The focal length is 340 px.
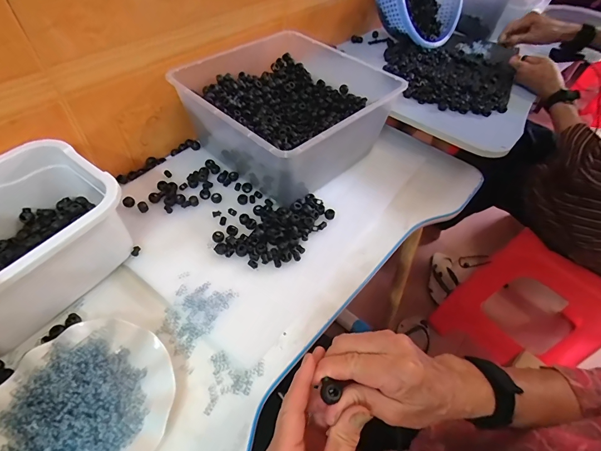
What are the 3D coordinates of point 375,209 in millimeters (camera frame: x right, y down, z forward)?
(133, -28, 595)

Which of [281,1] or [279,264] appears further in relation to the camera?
[281,1]

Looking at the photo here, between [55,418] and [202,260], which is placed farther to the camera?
[202,260]

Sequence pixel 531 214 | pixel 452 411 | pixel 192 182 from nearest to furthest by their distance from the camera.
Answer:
1. pixel 452 411
2. pixel 192 182
3. pixel 531 214

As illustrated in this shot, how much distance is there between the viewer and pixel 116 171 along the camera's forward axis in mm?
602

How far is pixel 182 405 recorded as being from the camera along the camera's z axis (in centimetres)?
37.8

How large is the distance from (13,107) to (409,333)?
1115 mm

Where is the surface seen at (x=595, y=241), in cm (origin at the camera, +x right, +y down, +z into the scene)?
(58.2, 3.1, 66.3)

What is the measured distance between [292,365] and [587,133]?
68.1cm

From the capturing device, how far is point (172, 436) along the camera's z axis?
0.356 m

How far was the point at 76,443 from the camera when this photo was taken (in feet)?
1.076

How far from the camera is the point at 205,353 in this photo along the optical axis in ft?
1.355

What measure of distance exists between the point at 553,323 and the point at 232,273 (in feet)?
3.824

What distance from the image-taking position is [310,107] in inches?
26.63

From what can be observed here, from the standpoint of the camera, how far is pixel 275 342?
431 millimetres

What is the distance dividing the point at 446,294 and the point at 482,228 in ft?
0.951

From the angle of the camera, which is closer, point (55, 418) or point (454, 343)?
point (55, 418)

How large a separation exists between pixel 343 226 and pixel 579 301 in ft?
1.985

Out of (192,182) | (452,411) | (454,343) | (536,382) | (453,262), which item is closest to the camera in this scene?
(452,411)

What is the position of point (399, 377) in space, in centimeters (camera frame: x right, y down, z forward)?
(7.8, 12.0, 26.5)

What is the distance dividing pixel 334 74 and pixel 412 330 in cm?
84.2

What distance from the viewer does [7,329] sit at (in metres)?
0.390

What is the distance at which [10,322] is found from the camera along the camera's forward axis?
39.2 centimetres
